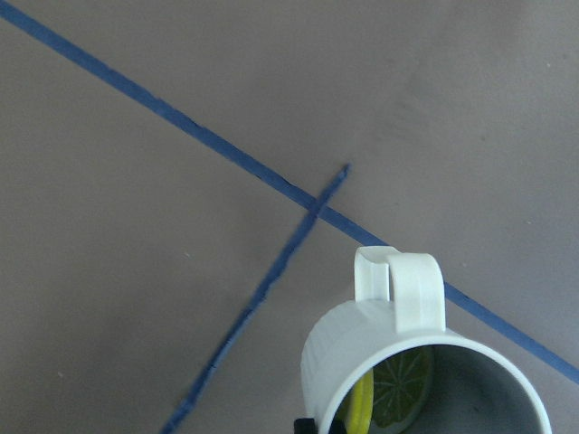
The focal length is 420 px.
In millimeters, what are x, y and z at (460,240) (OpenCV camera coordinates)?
(128, 15, 315)

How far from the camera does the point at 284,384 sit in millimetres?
301

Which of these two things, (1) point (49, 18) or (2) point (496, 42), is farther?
(2) point (496, 42)

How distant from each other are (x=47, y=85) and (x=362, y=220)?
0.737ft

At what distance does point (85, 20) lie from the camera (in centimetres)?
26.6

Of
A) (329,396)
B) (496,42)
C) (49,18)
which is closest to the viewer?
(329,396)

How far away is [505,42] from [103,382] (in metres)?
0.373

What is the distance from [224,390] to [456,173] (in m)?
0.229

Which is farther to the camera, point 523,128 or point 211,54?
point 523,128

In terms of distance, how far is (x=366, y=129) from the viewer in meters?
0.298

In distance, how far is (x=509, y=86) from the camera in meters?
0.313

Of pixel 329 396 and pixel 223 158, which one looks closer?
pixel 329 396

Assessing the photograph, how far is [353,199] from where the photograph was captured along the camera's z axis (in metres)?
0.300

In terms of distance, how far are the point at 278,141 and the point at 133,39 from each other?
0.372ft

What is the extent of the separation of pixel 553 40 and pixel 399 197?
17.0cm

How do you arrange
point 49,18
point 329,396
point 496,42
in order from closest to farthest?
1. point 329,396
2. point 49,18
3. point 496,42

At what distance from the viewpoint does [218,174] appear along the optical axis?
0.284 m

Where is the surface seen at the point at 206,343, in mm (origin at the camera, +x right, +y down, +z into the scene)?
(-57, 85, 290)

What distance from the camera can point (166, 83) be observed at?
275 millimetres

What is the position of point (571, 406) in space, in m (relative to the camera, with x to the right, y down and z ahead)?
(0.229, 0.153, 0.340)

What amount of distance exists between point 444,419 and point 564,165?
22.9 cm

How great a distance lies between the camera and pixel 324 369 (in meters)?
0.178

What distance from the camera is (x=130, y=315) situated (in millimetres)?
281
